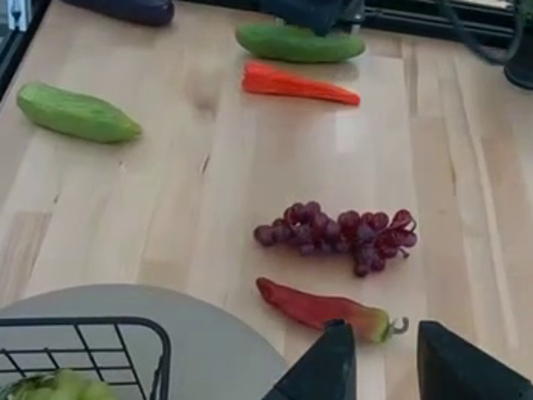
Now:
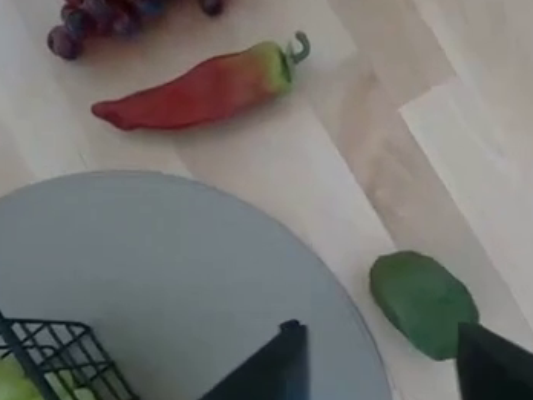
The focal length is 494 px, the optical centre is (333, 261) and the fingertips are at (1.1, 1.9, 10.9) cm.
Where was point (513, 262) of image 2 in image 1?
out of view
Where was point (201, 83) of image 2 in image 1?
[330, 308]
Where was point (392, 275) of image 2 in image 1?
out of view
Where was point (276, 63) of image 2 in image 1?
[382, 326]
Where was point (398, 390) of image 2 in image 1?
out of view
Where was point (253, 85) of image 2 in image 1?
[359, 328]
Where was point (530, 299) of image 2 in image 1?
out of view
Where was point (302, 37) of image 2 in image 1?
[405, 321]
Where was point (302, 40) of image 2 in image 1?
[404, 323]
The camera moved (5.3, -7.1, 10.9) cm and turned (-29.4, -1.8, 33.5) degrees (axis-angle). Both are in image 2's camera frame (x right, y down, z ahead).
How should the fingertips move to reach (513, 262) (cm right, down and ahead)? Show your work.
Match in image 1: out of view, so can't triangulate
Estimated depth ≈ 31.8 cm
Right of the camera = (x - centre x) * depth / focal length = (513 - 333) * 31.8 / 494 = 11.6 cm
Down from the camera = (y - centre y) * depth / focal length = (262 - 261) * 31.8 / 494 = 0.1 cm
From the fingertips = (right, down, depth) - fingertips = (11.6, 0.1, 31.8) - (1.1, 1.9, 10.9) = (10.5, -1.8, 20.9) cm
Between the fingers? no
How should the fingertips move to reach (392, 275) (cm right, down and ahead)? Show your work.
Match in image 1: out of view, so can't triangulate
Estimated depth ≈ 28.4 cm
Right of the camera = (x - centre x) * depth / focal length = (392 - 333) * 28.4 / 494 = 3.4 cm
Down from the camera = (y - centre y) * depth / focal length = (275 - 261) * 28.4 / 494 = 0.8 cm
From the fingertips = (right, down, depth) - fingertips = (3.4, 0.8, 28.4) - (1.1, 1.9, 10.9) = (2.3, -1.1, 17.5) cm
Between the fingers? no
